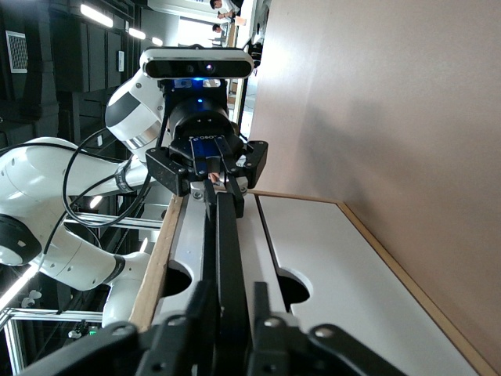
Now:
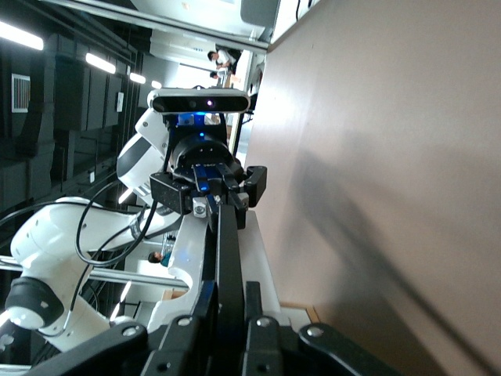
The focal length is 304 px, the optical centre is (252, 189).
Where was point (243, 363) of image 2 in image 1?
on the gripper
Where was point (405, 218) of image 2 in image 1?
[479, 34]
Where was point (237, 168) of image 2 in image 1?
moved
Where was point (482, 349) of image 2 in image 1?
out of view
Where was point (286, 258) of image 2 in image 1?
[307, 168]
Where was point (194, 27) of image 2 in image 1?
out of view
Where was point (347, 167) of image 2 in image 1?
[387, 26]
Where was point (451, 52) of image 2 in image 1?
out of view
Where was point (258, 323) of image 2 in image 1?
on the gripper
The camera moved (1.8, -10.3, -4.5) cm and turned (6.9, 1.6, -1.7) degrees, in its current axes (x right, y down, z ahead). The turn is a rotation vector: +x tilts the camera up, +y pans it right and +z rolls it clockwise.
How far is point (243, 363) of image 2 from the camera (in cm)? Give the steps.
Same point in image 1: it moves with the camera, so can't triangulate
Depth: about 8.9 cm
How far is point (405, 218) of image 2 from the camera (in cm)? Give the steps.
Same point in image 1: (479, 34)
Lens distortion: small
With the camera's turn undone = (479, 34) rotated by (-6.9, -1.6, 1.7) degrees = (459, 86)
Shift in y = 86 - 218 = -132 px
Pixels from centre = 86 - 189 = -103 px
Depth = (focal length * move down - pixels from centre * move ahead) / shift = (304 * (-10.3) - (-103) * (-4.5)) / (-132) = (-3131.2 - 463.5) / (-132) = -3594.7 / (-132) = 27.2 cm
